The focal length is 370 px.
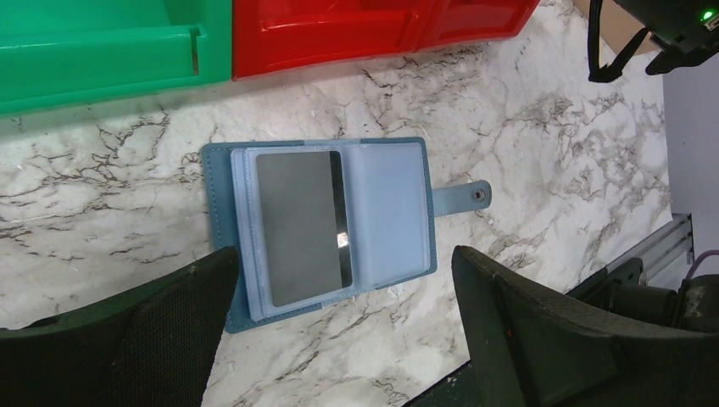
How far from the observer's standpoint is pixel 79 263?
163mm

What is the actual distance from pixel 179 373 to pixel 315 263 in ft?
0.402

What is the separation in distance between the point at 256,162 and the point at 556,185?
329mm

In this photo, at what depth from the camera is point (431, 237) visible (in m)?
0.278

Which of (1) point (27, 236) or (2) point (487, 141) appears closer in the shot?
(1) point (27, 236)

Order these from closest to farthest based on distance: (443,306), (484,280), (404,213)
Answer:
(484,280)
(404,213)
(443,306)

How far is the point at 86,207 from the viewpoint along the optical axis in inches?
6.48

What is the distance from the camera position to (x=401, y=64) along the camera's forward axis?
26.8 centimetres

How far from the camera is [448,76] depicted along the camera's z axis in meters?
0.296

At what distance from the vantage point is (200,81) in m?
0.162

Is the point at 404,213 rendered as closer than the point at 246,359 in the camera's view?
No

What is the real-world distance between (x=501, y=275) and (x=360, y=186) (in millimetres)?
148

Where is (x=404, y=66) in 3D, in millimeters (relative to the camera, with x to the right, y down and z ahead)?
(31, -105, 270)

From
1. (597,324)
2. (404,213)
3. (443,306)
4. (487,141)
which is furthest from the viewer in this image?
(487,141)

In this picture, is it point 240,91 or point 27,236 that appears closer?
point 27,236

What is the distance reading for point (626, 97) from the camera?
0.494 metres

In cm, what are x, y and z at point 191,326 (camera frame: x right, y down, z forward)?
(-5.0, 3.4, 10.6)

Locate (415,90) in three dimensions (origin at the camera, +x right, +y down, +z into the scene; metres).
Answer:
(0.039, -0.089, 0.276)

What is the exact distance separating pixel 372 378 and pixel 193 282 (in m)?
0.188

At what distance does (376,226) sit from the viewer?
0.811ft

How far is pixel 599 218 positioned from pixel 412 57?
13.34 inches

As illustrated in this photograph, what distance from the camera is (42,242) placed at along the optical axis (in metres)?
0.156

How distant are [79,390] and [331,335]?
18.4 cm
